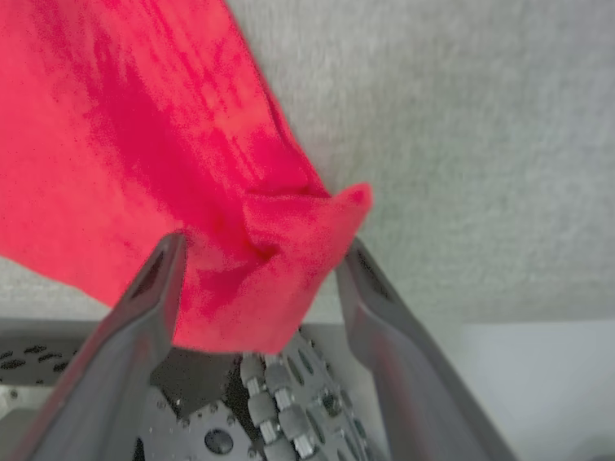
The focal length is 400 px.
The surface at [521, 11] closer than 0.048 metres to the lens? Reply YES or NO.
NO
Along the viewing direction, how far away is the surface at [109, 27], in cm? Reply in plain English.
From the viewpoint of this photo, the surface at [109, 27] is 10.2 centimetres away.
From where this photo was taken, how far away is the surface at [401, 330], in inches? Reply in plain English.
The surface at [401, 330] has a depth from the camera of 3.1 inches.
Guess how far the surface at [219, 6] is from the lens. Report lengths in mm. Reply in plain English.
The surface at [219, 6] sits 103 millimetres from the camera.
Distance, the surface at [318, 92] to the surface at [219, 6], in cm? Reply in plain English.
The Euclidean distance from the surface at [318, 92] to the surface at [219, 6] measures 3.5 centimetres.
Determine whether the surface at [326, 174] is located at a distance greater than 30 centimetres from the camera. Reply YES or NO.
NO
